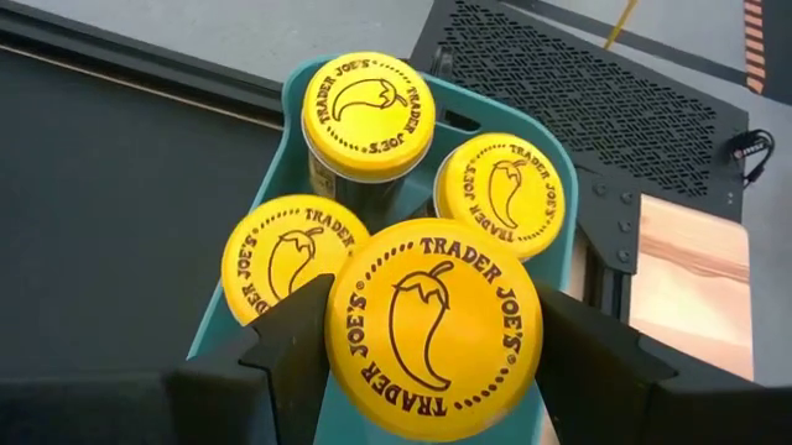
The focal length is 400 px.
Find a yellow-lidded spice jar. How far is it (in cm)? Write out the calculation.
Location: (369, 104)
Endpoints: (306, 95), (417, 162)
Apparent size = sqrt((417 - 306)^2 + (162 - 95)^2) = 130 px
Actual size ≈ 4.7 cm
Distance = focal length * actual size / apparent size = 400 * 4.7 / 130 = 14.5 cm
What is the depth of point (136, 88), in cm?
24.5
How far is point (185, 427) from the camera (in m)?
0.038
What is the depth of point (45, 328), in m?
0.205
